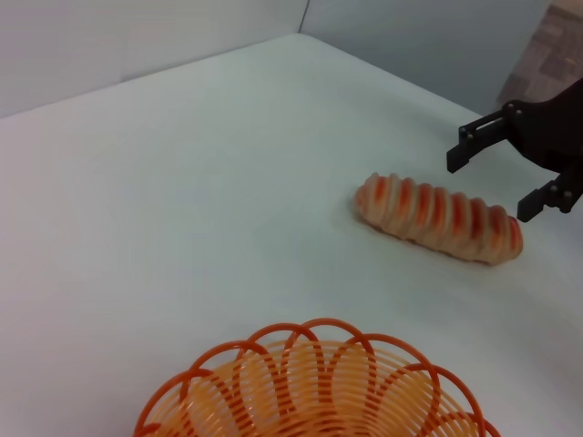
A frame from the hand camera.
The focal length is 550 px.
Please tell me the depth of the spot at x=450, y=42 as seen from the camera. Answer in cm. Return JSON.
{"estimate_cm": 84.6}
what depth is the spot at x=123, y=304 at
Answer in cm. Return JSON.
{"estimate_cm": 34.5}
Which has the larger depth value, the spot at x=571, y=105 or the spot at x=107, y=31? Return JSON.
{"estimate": "spot at x=107, y=31"}
Estimate how far from the lens the spot at x=342, y=73 is. Answer in cm. Return JSON.
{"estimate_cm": 79.9}
How much distance separates the camera from the spot at x=394, y=231? Answer in cm. Return JSON.
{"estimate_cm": 47.9}
